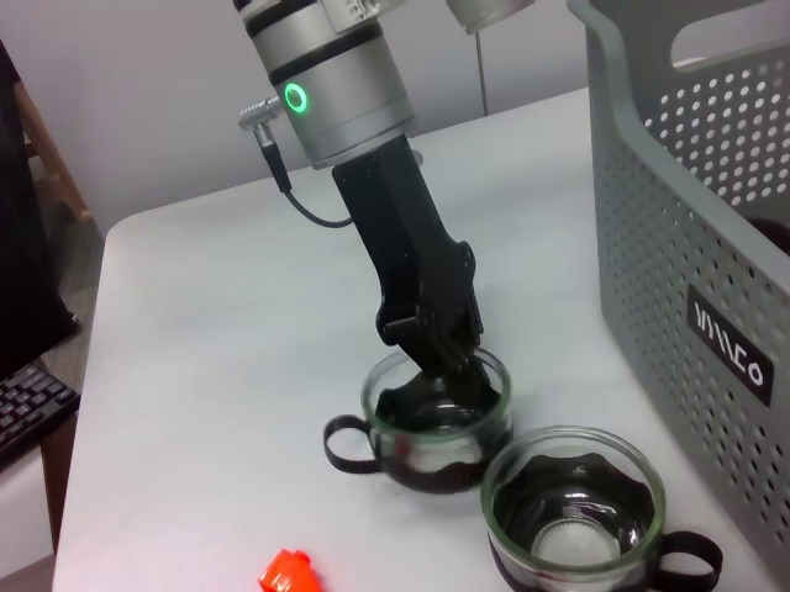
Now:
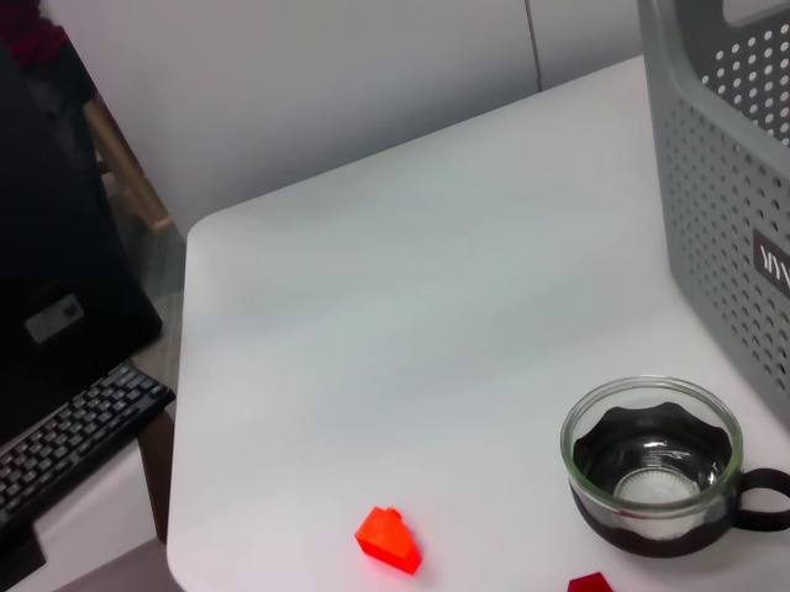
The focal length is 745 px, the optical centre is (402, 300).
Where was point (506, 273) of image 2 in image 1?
hidden
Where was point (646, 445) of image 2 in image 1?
[567, 496]
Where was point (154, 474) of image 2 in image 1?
[54, 488]
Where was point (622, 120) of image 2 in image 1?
[564, 152]
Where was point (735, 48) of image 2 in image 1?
[680, 94]
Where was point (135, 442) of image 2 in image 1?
[37, 449]
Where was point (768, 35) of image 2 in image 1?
[713, 83]
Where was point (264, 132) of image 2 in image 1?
[198, 133]
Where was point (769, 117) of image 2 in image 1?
[708, 165]
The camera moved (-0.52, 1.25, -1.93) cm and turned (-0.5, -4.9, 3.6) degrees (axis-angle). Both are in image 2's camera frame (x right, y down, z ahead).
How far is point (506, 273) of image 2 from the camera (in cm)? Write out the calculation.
Same point in image 1: hidden, so can't triangulate
Depth by eye ≈ 51.0 cm
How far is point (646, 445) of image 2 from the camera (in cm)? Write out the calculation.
Same point in image 1: (567, 496)
Lens distortion: small
With the camera's turn undone = (567, 496) rotated by (0.5, 4.9, -3.6) degrees = (647, 481)
Disparity in y = 481 − 445 = 36 px
Pixels from centre = 481 − 300 = 181 px
Depth = (focal length × move down − pixels from centre × move ahead) / disparity = (745 × 1.25 − 181 × (-1.93)) / 36 = (931.25 − (-349.33)) / 36 = 1280.58 / 36 = 35.6 cm
